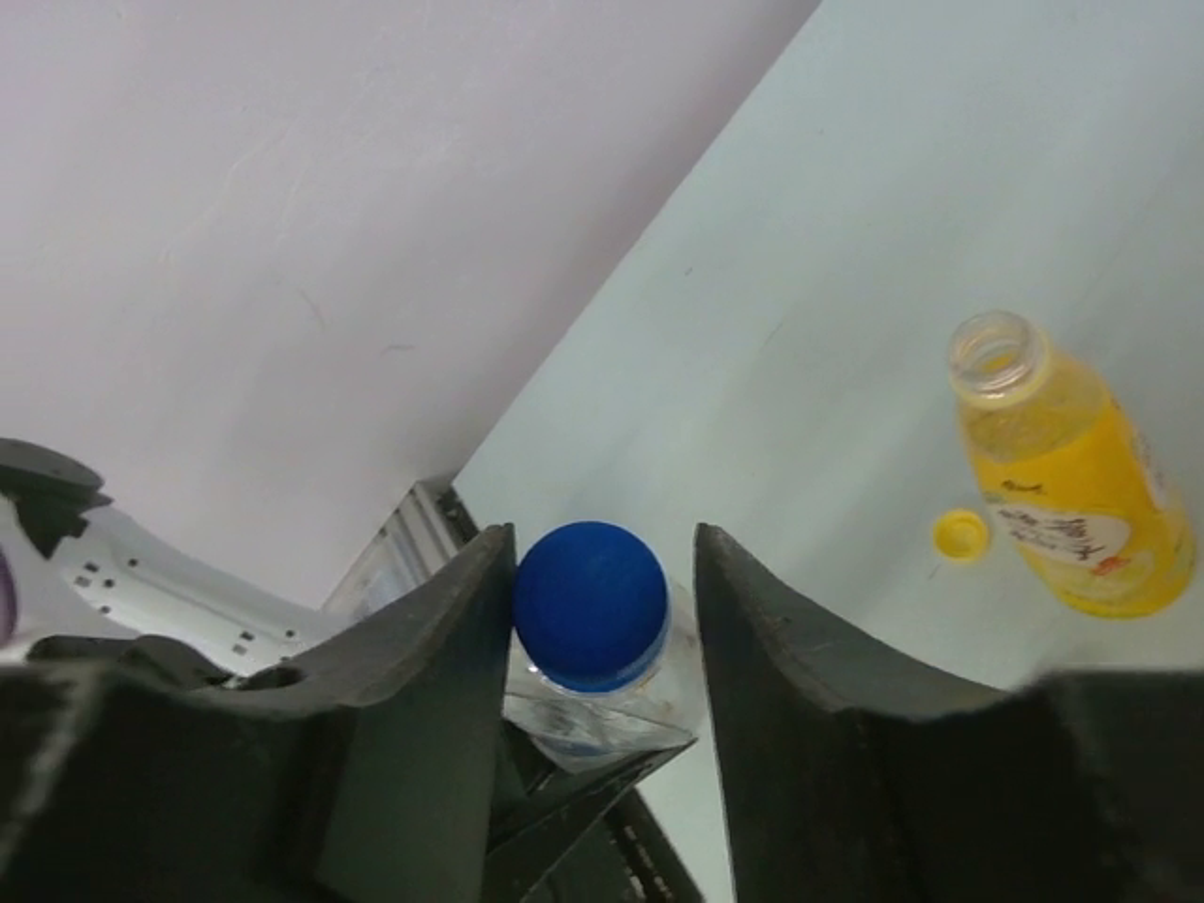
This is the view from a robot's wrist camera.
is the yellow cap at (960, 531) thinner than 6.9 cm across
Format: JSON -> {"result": true}
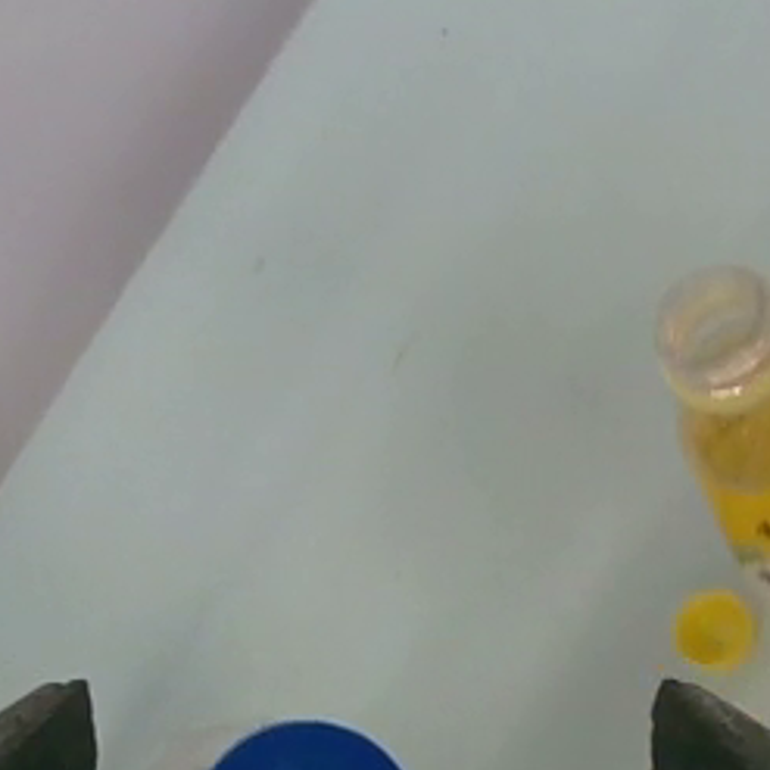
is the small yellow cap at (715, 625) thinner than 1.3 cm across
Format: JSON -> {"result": false}
